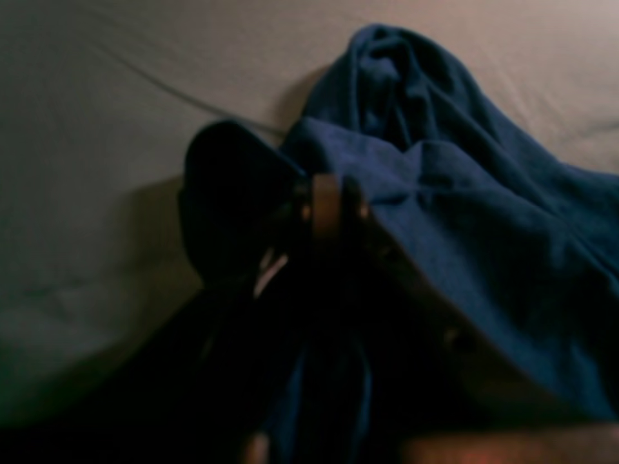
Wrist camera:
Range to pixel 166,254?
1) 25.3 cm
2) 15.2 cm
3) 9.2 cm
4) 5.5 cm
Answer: 2
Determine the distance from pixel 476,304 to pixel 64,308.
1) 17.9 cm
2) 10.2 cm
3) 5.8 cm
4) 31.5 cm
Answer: 1
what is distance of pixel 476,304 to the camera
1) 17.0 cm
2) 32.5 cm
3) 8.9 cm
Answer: 1
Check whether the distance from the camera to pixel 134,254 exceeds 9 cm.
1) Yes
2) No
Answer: 1
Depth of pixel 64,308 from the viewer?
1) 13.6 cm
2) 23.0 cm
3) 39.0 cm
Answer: 1
